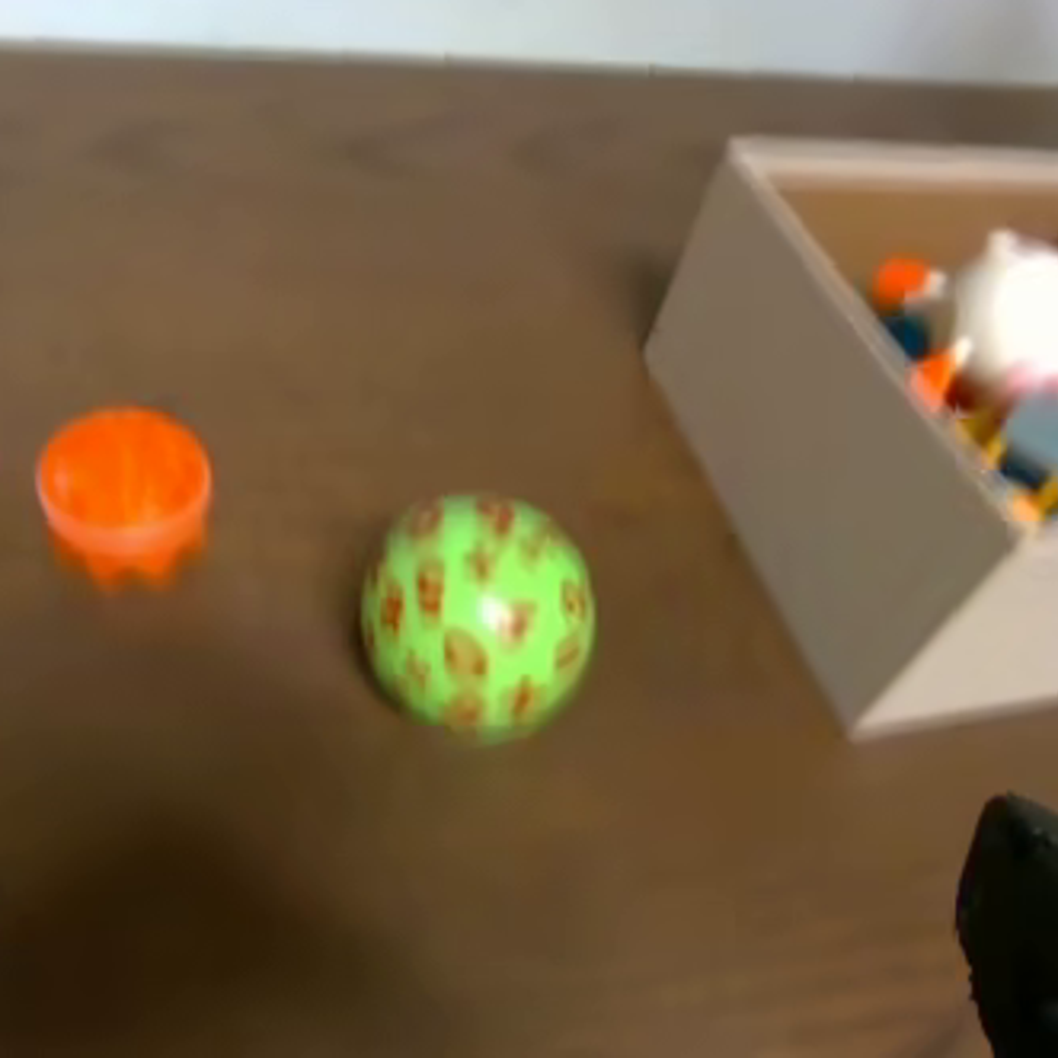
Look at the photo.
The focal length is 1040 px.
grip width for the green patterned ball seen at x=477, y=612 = 6.2 cm
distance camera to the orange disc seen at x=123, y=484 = 31.7 cm
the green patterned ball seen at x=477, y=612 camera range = 26.5 cm
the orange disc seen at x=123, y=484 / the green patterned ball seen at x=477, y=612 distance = 12.4 cm
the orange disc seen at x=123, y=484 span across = 5.0 cm
